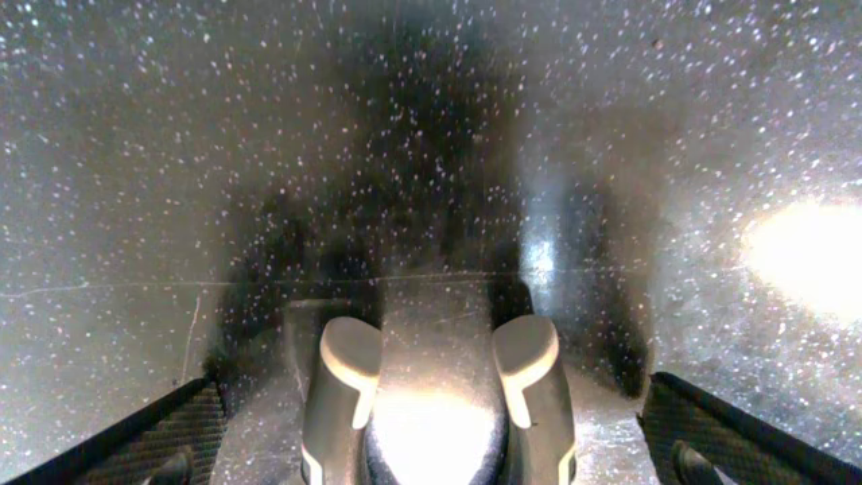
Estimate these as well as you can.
How far to go forward till I'm level with the white glare at column 806, row 241, in m?
Answer:
0.014 m
Sideways distance, fingertips to the thin scratch at column 198, row 295, in m?
Answer:
left by 0.045 m
Does the white glare at column 806, row 241 appear on the left or right relative to the tool tip?
Answer:
right
